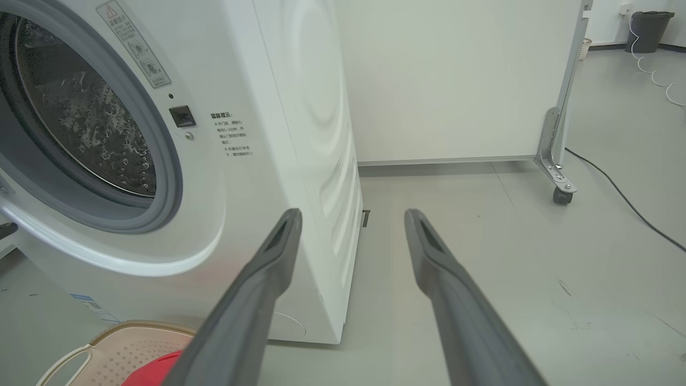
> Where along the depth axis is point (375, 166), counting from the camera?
I'd say 103.8 cm.
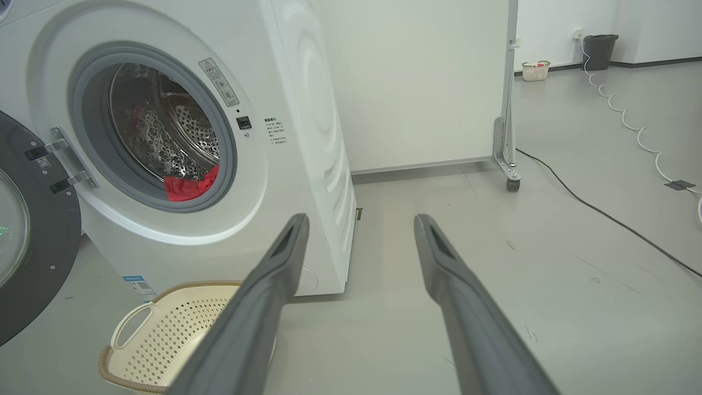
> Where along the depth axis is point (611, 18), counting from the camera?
I'd say 220.4 cm.
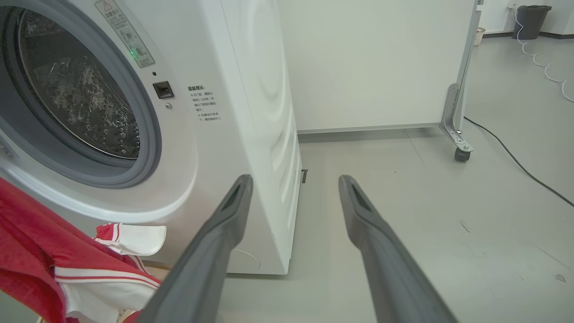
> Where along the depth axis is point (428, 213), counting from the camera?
I'd say 60.1 cm.
